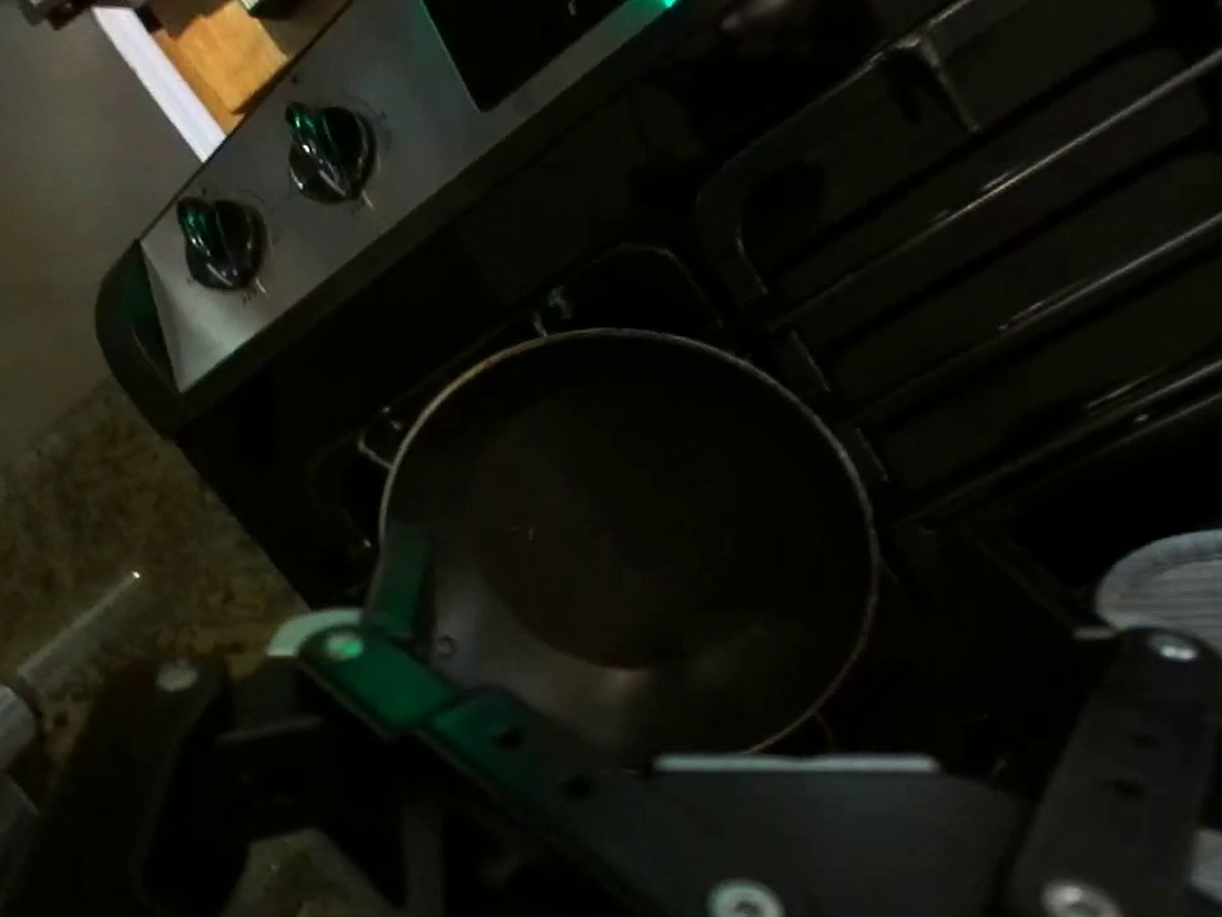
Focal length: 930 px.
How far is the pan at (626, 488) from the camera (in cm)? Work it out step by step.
Actual size ≈ 20.1 cm
Edge pixels: (409, 433), (862, 643)
Size in the image = √((862 − 409)² + (643 − 433)²) = 499 px
Distance from the camera = focal length × actual size ÷ size in the image = 930 × 20.1 ÷ 499 = 37.5 cm
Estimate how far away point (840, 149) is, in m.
0.376
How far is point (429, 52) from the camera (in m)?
0.432
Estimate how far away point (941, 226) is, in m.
0.380
